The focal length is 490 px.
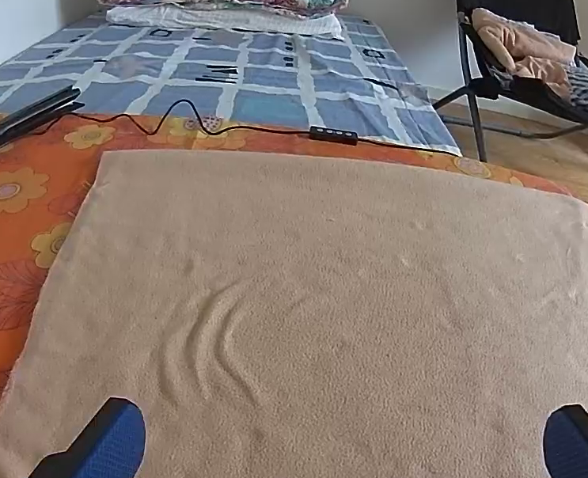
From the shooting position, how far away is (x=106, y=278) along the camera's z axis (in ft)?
1.268

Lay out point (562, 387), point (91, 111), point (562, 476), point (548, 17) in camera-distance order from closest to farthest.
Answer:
point (562, 476), point (562, 387), point (91, 111), point (548, 17)

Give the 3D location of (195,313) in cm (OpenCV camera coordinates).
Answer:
(-7.7, 5.7, 36.9)

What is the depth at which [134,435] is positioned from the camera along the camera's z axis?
10.7cm

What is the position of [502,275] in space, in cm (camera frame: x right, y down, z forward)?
(20.9, 3.6, 45.9)

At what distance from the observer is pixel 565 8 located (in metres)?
1.465

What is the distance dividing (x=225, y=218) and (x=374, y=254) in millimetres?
147

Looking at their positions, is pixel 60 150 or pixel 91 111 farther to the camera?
pixel 91 111

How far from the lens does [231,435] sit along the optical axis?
0.289 metres

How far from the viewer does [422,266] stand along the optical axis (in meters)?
0.452

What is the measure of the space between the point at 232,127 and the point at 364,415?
45.2 cm

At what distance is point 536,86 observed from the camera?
957 millimetres

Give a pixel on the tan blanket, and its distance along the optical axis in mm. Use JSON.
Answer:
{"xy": [339, 370], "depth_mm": 341}

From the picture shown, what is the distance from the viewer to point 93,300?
1.196 feet

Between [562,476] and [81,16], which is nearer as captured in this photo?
[562,476]

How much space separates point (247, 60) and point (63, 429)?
0.915 meters

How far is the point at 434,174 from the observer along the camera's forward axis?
0.593 m

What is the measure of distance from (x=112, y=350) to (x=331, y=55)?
99.9cm
